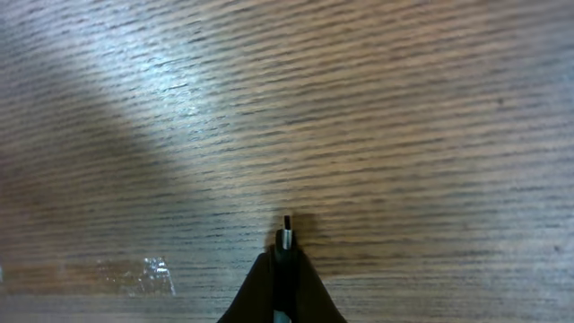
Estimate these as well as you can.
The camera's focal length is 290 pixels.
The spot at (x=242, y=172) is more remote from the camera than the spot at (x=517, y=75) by 0.8 inches.
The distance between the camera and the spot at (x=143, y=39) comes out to 3.1 inches.
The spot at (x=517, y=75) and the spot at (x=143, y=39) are 3.7 inches apart.
